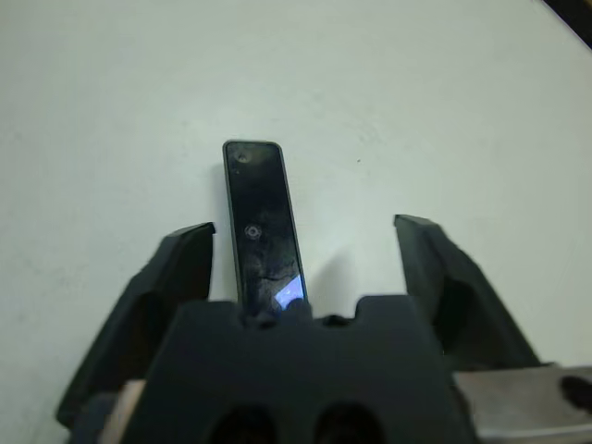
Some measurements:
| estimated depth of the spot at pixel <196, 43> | 0.16m |
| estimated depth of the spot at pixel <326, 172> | 0.16m |
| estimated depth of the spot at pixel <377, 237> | 0.15m |
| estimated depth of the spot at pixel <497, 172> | 0.21m |
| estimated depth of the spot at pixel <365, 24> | 0.22m |
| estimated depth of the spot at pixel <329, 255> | 0.14m |
